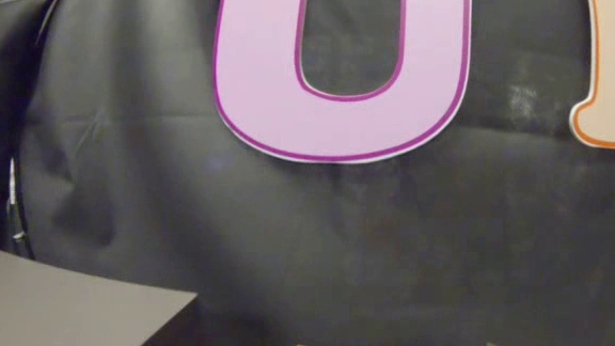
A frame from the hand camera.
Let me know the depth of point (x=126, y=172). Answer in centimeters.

40.9 centimeters from the camera.

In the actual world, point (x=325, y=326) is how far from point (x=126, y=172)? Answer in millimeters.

roughly 330 millimeters

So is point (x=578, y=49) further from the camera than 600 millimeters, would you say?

No

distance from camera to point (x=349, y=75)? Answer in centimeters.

It's roughly 32.6 centimeters from the lens.

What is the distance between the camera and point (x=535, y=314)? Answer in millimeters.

Roughly 312 millimeters.

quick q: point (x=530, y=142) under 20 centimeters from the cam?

No

